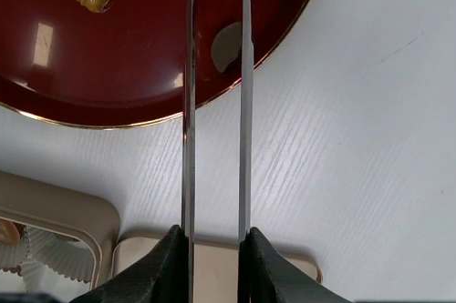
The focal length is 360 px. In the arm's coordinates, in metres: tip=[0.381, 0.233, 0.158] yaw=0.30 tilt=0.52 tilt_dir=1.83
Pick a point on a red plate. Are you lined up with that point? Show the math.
Red plate: pixel (11, 34)
Spot straight below the gripper: (215, 149)
Error right in the picture: about -0.138 m
Error up in the picture: about 0.082 m
Picture right, in the arm's axes = (cos(yaw), sin(yaw)) = (cos(0.30), sin(0.30)) = (0.955, 0.296)
Picture up, in the arm's axes = (-sin(yaw), cos(yaw)) = (-0.296, 0.955)
Move = error right * picture right + error up * picture up = -0.138 * (0.955, 0.296) + 0.082 * (-0.296, 0.955) = (-0.156, 0.037) m
Goal = tip + move = (0.381, 0.233) + (-0.156, 0.037) = (0.225, 0.270) m
Length of the move = sqrt((-0.156)^2 + 0.037^2) = 0.160 m
Lined up (within 0.02 m)? 0.160 >= 0.02, so no
